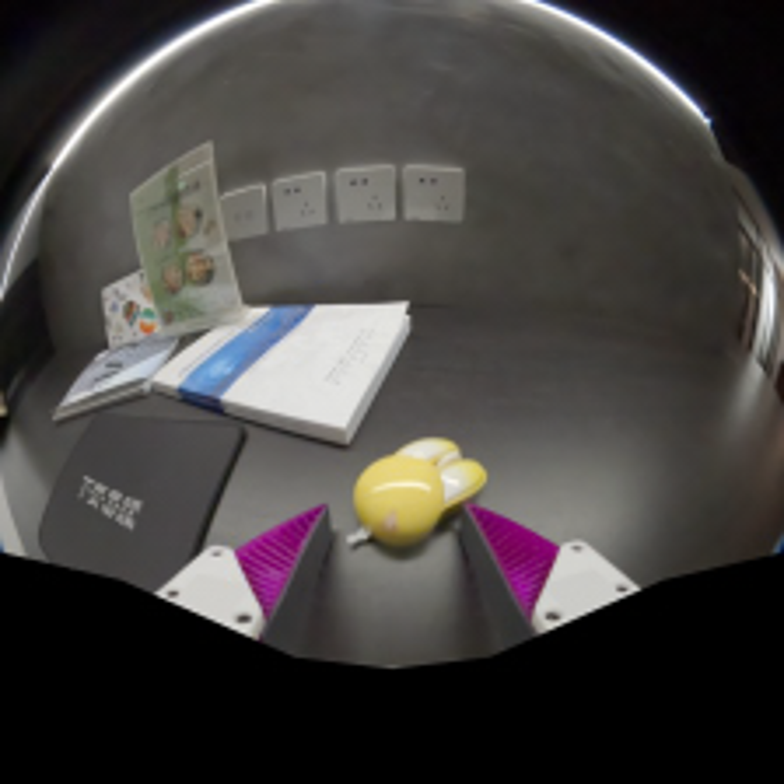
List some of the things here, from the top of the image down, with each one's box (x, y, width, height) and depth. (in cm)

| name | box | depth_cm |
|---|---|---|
| small booklet | [130, 144, 115, 192] | 36.2 |
| white wall socket | [402, 164, 64, 60] | 37.8 |
| white wall socket | [336, 164, 60, 60] | 38.2 |
| white wall socket | [273, 172, 53, 59] | 38.8 |
| white wall socket | [220, 186, 50, 56] | 39.7 |
| white book | [154, 301, 256, 143] | 30.1 |
| yellow bunny mouse | [346, 438, 140, 108] | 17.0 |
| white wall socket | [532, 542, 108, 92] | 6.8 |
| white wall socket | [158, 546, 108, 94] | 7.0 |

